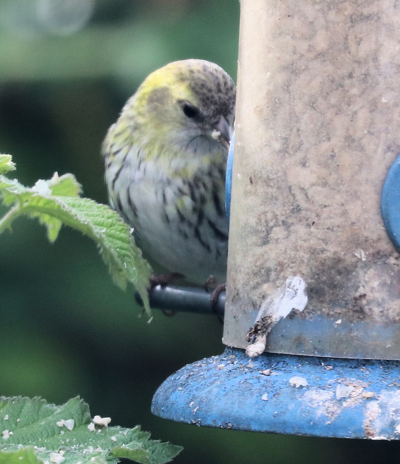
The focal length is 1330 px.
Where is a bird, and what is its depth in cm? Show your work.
Position in the image: (176, 168)
Edge pixels: (174, 62), (185, 283)
Size in pixels = sqrt((185 - 174)^2 + (283 - 62)^2) = 221 px
Actual size: about 7.3 cm
Depth = focal length * actual size / size in pixels = 1330 * 7.3 / 221 = 43.9 cm
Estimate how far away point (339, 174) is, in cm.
31.7
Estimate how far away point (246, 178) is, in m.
0.34
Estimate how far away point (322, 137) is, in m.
0.32
